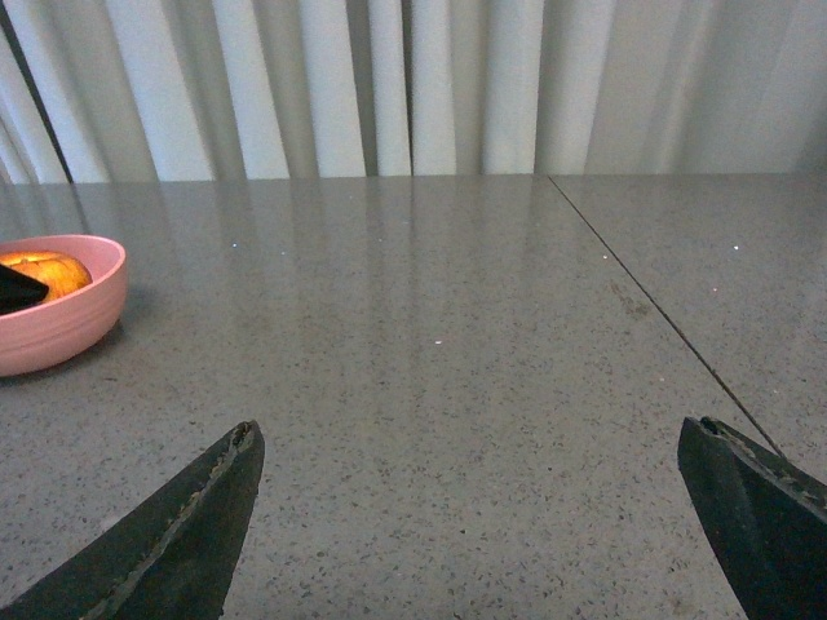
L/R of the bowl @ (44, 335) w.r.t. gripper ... left
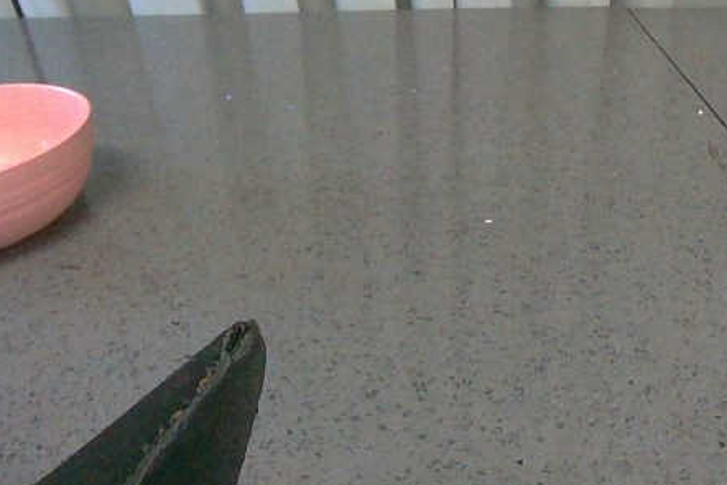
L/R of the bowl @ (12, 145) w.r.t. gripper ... left
